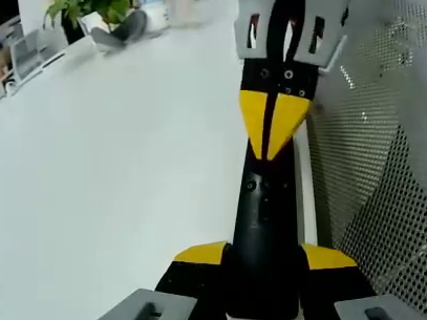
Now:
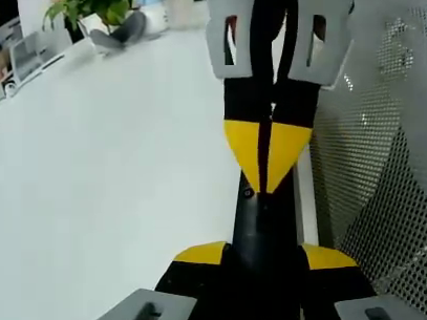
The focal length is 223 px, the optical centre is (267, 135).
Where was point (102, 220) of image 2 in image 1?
[103, 218]
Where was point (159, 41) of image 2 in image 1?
[160, 39]
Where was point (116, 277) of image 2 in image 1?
[118, 274]
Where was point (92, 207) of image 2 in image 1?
[94, 205]
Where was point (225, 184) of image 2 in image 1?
[225, 183]
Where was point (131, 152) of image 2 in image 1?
[132, 150]
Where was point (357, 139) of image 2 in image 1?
[357, 137]
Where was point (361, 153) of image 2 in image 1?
[361, 152]
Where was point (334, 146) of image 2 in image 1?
[334, 144]
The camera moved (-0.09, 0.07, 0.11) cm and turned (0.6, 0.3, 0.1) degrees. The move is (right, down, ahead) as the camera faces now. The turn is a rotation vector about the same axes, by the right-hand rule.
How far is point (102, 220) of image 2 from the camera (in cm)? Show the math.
Match in image 1: (103, 218)
Lens distortion: too large to triangulate
Estimated depth ~ 13.2 cm
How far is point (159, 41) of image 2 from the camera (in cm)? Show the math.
Match in image 1: (160, 39)
Lens distortion: too large to triangulate
Estimated depth ~ 49.1 cm
